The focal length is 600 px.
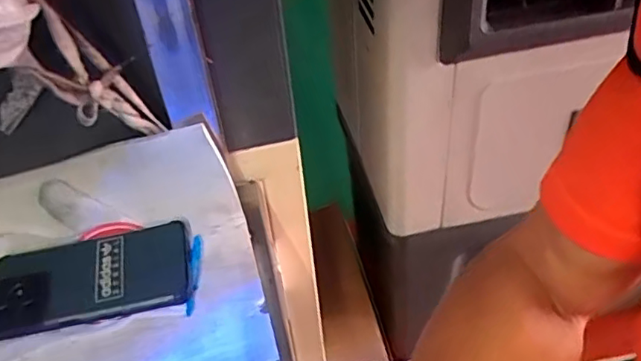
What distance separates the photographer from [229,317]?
1.510 feet

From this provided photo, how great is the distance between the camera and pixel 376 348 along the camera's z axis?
1.04 meters

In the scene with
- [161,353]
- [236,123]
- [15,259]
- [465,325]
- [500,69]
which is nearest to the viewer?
[465,325]

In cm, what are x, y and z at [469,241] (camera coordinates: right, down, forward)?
(21.1, 8.7, 86.5)

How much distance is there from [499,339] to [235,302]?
202 mm

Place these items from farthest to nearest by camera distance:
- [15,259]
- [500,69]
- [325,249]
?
[325,249]
[500,69]
[15,259]

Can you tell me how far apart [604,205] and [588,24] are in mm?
389

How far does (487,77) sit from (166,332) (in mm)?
450

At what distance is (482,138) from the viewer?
0.75 meters

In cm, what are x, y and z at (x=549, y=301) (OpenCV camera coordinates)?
(14.7, 7.9, 39.5)

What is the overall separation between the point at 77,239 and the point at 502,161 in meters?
0.53

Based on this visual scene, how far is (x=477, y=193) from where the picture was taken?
31.79 inches

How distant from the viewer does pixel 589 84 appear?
723mm

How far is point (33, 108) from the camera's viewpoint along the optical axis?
0.48 metres

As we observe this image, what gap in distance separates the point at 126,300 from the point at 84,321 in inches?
1.43

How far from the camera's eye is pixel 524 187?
2.704ft

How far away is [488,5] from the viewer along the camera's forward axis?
62.7 centimetres

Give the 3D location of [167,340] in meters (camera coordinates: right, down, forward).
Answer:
(-0.117, 0.123, 0.448)

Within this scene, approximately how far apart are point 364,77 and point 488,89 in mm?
222

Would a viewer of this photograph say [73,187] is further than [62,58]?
Yes

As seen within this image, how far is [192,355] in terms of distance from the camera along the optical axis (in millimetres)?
437

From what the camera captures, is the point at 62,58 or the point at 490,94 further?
the point at 490,94

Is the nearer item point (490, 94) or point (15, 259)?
point (15, 259)
